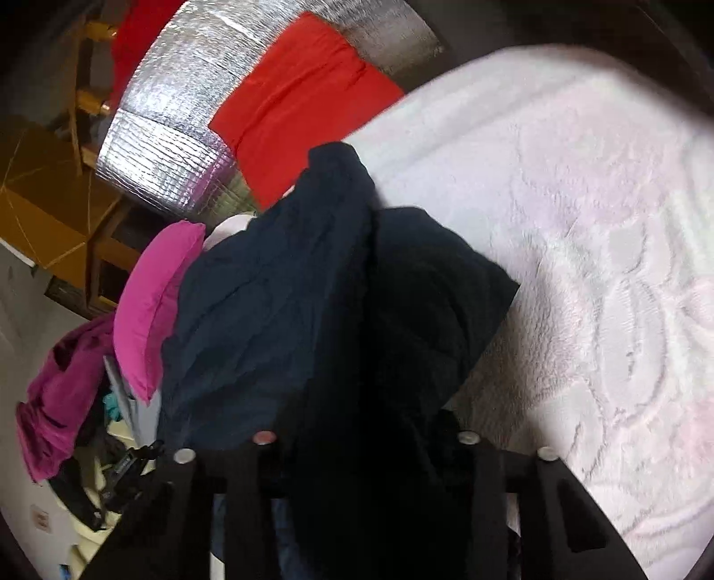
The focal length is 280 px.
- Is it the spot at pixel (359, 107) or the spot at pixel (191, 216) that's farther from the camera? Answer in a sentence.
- Comparing the spot at pixel (359, 107) with the spot at pixel (191, 216), the object at greater depth is the spot at pixel (191, 216).
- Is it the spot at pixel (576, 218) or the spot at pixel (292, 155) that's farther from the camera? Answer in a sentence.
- Comparing the spot at pixel (576, 218) with the spot at pixel (292, 155), the object at greater depth is the spot at pixel (292, 155).
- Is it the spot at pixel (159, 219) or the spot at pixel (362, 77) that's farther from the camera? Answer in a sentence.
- Comparing the spot at pixel (159, 219) with the spot at pixel (362, 77), the object at greater depth is the spot at pixel (159, 219).
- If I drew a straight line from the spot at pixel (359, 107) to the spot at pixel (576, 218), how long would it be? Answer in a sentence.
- From the spot at pixel (359, 107) to the spot at pixel (576, 218) it is 0.453 meters.
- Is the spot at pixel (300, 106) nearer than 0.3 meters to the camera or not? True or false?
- False.
